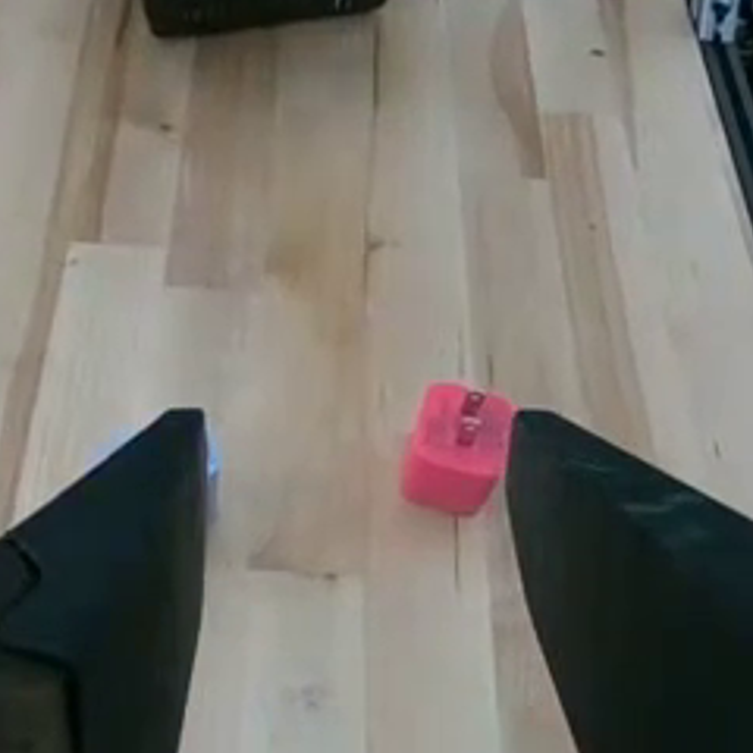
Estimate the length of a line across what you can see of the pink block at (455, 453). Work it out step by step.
Actual span ≈ 4.7 cm
Endpoints: (440, 512), (473, 391)
Apparent span = √((473 - 440)² + (512 - 391)²) = 125 px
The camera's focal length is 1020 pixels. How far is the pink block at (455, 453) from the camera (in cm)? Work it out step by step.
Depth = focal length · actual span / apparent span = 1020 · 4.7 / 125 = 38.4 cm
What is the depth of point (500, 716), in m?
0.34
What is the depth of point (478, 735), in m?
0.34
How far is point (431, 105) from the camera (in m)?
0.51
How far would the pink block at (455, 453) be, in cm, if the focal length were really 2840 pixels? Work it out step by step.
Depth = focal length · actual span / apparent span = 2840 · 4.7 / 125 = 106.8 cm
